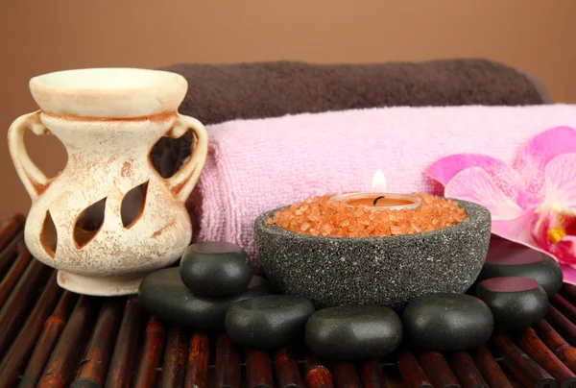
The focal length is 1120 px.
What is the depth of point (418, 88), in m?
0.647
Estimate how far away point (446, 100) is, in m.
0.650
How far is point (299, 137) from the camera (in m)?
0.535
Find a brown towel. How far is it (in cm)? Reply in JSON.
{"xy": [335, 90], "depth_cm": 64.4}
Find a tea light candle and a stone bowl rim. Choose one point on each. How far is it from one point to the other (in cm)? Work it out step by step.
Tea light candle: at (379, 197), depth ≈ 48.2 cm
Stone bowl rim: at (375, 239), depth ≈ 44.0 cm
Offset in the image plane ≈ 1.7 cm
Depth offset = 48.2 - 44.0 = 4.2 cm
Total distance = √(offset in the image plane² + depth offset²) = √(1.7² + 4.2²) = 4.5 cm
